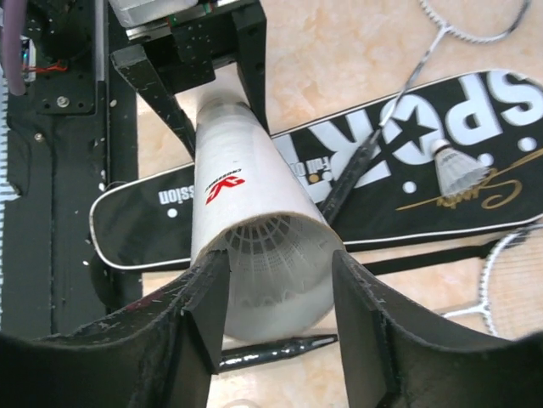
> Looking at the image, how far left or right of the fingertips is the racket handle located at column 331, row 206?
Right: 6.0 cm.
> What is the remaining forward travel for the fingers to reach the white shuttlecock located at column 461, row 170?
25.9 cm.
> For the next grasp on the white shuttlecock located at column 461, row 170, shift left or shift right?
Right.
